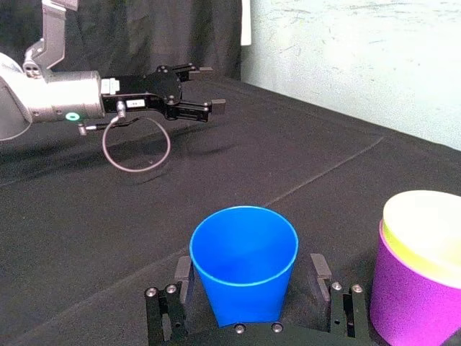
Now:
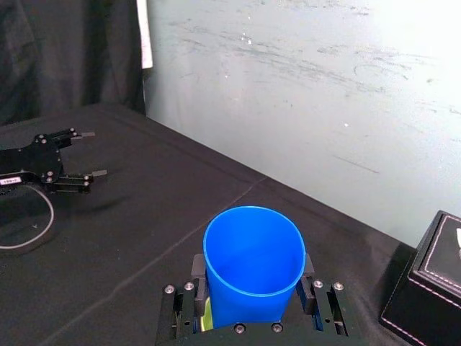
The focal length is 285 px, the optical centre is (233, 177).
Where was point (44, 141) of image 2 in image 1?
[165, 71]
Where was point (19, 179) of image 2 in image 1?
[143, 103]
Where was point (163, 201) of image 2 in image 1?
[277, 148]
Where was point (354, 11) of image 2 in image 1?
out of view
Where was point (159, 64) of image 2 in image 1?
[257, 42]
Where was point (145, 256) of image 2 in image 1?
[264, 194]
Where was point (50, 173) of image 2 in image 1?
[171, 96]
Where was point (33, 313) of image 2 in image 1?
[151, 233]
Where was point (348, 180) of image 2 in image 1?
out of view
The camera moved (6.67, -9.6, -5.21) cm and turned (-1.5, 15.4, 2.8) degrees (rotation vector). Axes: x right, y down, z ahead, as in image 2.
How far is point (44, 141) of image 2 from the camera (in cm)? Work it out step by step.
Same point in image 1: (165, 71)
Lens distortion: small
With the camera's turn undone = (165, 71) rotated by (1.5, -15.4, -2.8) degrees = (69, 56)
Parallax in y = 56 - 141 = -85 px
Pixels from centre = 56 - 177 = -121 px
Depth = (focal length * move down - pixels from centre * move ahead) / parallax = (285 * (-9.6) - (-121) * (-5.21)) / (-85) = (-2736 - 630.41) / (-85) = -3366.41 / (-85) = 39.6 cm
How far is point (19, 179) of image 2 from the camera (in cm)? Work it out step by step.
Same point in image 1: (143, 103)
Lens distortion: small
With the camera's turn undone = (143, 103) rotated by (1.5, -15.4, -2.8) degrees = (43, 91)
Parallax in y = 91 - 179 = -88 px
Pixels from centre = 91 - 177 = -86 px
Depth = (focal length * move down - pixels from centre * move ahead) / parallax = (285 * (-9.6) - (-86) * (-5.21)) / (-88) = (-2736 - 448.06) / (-88) = -3184.06 / (-88) = 36.2 cm
